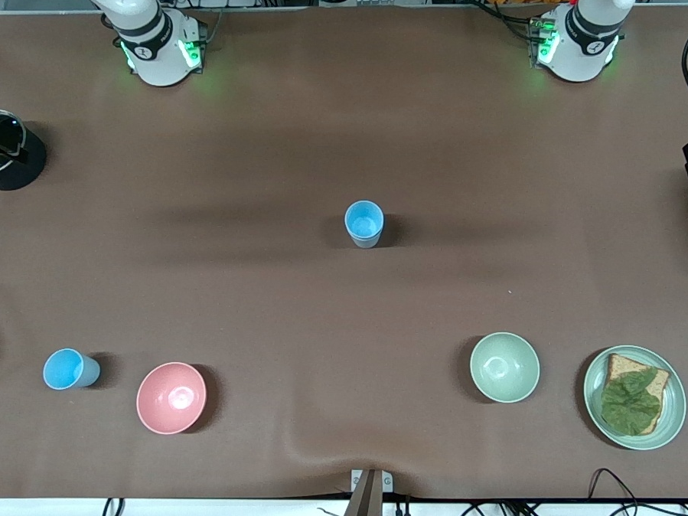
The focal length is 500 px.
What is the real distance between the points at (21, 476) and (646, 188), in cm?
143.7
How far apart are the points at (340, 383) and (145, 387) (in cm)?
38.3
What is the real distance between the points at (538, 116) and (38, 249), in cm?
120.3
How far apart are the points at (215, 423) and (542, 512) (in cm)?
64.8
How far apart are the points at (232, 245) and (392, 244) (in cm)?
36.0
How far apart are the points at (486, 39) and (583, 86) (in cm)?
27.4
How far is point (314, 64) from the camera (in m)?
1.280
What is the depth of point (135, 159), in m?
1.210
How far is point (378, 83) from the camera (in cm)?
126.0
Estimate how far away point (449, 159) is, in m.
1.190
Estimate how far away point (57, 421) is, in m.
1.009
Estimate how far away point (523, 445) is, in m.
0.973
